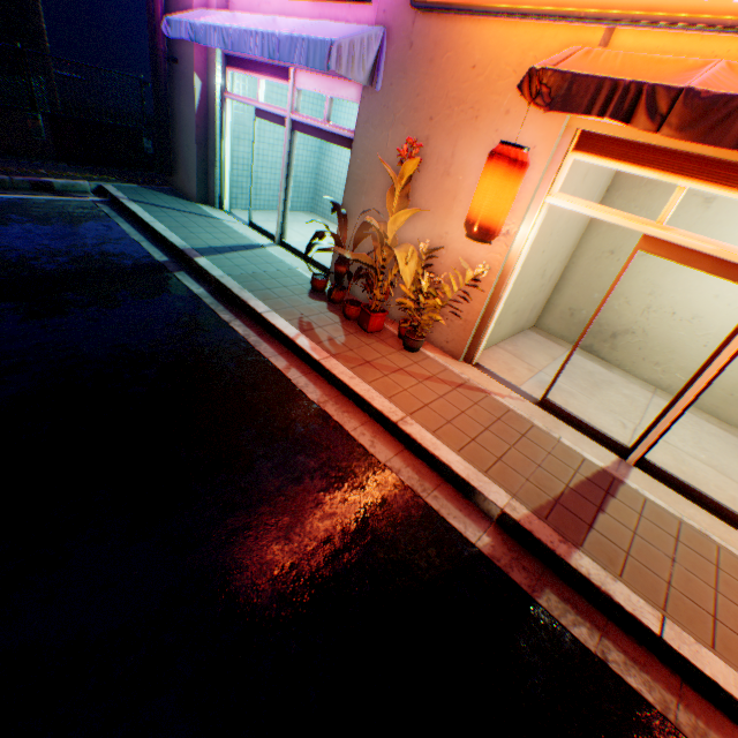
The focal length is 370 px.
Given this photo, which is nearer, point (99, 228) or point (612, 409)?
point (612, 409)

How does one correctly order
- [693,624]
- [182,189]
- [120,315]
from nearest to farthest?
[693,624]
[120,315]
[182,189]

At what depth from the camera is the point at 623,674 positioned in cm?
273

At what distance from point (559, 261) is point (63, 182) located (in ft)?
35.3

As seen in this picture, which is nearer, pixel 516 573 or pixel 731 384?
pixel 516 573

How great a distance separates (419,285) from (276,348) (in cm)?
222

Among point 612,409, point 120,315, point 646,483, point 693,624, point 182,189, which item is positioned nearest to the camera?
point 693,624

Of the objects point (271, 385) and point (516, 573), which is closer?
point (516, 573)

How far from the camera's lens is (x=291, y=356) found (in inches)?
201

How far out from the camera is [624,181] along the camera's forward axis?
6180 mm

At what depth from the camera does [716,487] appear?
4582 mm

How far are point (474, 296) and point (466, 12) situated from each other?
322 cm

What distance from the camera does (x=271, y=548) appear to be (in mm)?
2904

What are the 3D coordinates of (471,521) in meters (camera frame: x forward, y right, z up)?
(3.54, 0.98, -1.46)

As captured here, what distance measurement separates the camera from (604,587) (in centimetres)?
306

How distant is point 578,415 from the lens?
5.22m

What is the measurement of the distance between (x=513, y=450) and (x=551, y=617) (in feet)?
5.51

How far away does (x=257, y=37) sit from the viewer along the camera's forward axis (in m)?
5.59

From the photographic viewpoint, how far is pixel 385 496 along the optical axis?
3566mm

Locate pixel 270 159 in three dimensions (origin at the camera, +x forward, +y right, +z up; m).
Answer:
(9.70, -2.59, 5.50)

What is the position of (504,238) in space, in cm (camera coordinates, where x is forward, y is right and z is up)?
(475, 174, 168)

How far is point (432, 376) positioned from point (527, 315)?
3094 millimetres

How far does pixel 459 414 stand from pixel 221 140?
332 inches
